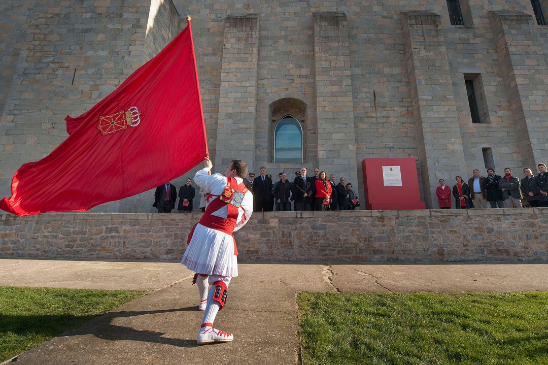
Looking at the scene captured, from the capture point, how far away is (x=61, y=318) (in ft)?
9.16

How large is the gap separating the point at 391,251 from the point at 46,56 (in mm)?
16040

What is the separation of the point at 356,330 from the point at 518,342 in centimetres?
139

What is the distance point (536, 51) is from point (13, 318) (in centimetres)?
2017

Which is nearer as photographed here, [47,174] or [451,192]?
[47,174]

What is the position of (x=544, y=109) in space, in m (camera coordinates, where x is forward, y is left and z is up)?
(12.18, -12.51, 3.38)

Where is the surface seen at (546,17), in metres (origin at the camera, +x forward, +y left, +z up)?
(14.75, -15.29, 9.25)

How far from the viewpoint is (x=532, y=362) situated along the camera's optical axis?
204cm

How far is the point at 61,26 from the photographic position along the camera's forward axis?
12180 millimetres

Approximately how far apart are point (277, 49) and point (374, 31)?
5.32 m

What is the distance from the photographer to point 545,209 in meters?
6.86

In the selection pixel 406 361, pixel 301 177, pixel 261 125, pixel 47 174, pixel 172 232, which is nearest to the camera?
pixel 406 361

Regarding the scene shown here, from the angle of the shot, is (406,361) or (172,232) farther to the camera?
(172,232)

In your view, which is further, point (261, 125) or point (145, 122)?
point (261, 125)

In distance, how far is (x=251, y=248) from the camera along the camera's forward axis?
6977 millimetres

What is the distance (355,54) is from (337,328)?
14.2 meters

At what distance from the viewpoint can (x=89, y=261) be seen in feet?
21.8

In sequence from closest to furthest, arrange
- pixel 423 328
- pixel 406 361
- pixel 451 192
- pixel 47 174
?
pixel 406 361
pixel 423 328
pixel 47 174
pixel 451 192

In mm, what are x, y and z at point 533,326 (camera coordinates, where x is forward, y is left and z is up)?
(2615, -2575, -1432)

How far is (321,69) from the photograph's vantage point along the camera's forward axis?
12688mm

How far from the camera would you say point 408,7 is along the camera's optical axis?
14.4 m

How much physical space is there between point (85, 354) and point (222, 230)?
1451 millimetres

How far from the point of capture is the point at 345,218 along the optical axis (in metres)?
7.04
